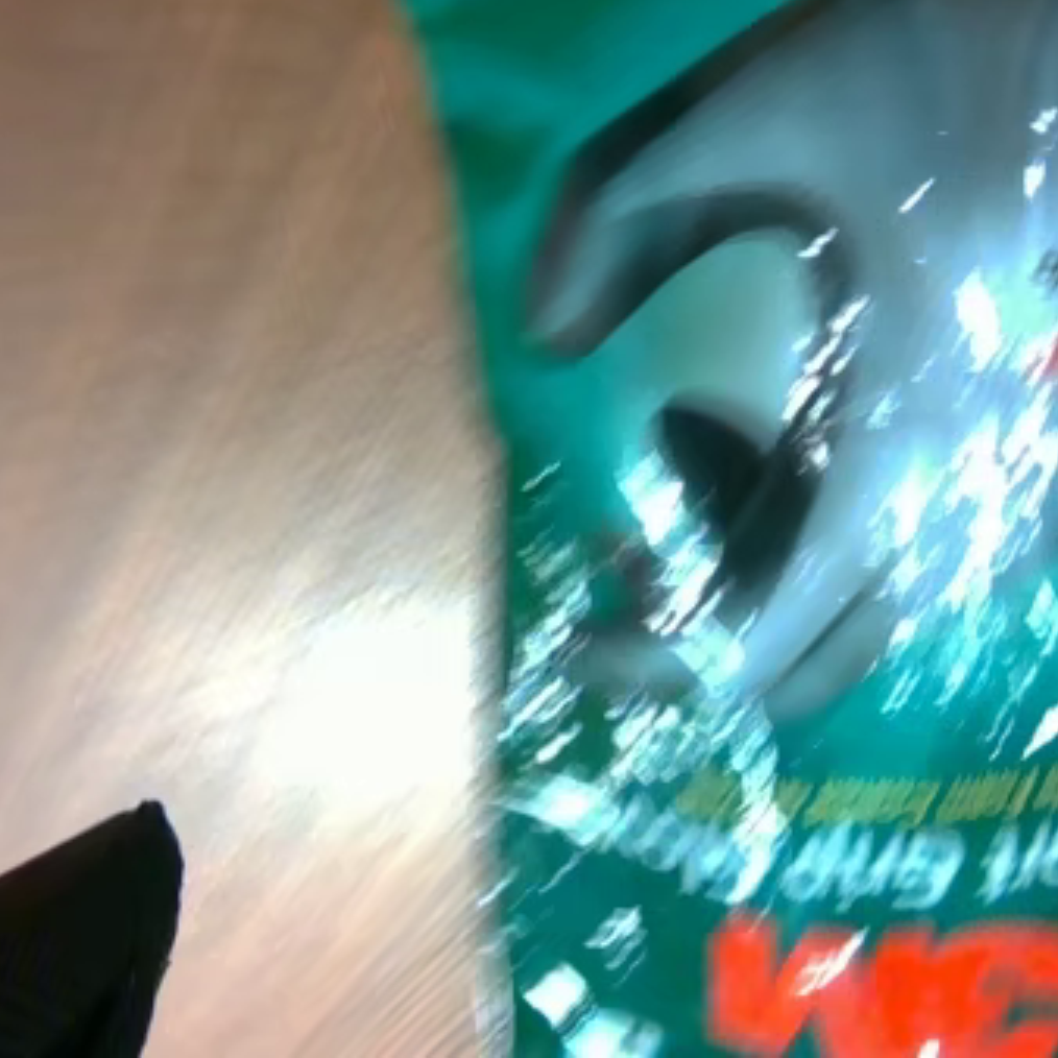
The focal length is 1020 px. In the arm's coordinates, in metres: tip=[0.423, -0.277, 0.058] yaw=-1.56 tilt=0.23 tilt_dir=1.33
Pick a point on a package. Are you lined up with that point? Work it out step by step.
Package: at (990, 464)
Going straight down, the gripper lands at: (769, 558)
Error right in the picture ~ 0.029 m
Error up in the picture ~ 0.023 m
Picture right, in the arm's axes = (cos(yaw), sin(yaw)) = (cos(-1.56), sin(-1.56)) = (0.011, -1.000)
Picture up, in the arm's axes = (-sin(yaw), cos(yaw)) = (1.000, 0.011)
Move = error right * picture right + error up * picture up = 0.029 * (0.011, -1.000) + 0.023 * (1.000, 0.011) = (0.023, -0.029) m
New position = tip + move = (0.423, -0.277) + (0.023, -0.029) = (0.446, -0.306) m
Distance to move = sqrt(0.023**2 + (-0.029)**2) = 0.037 m
Lined up (within 0.02 m)? 0.037 >= 0.02, so no
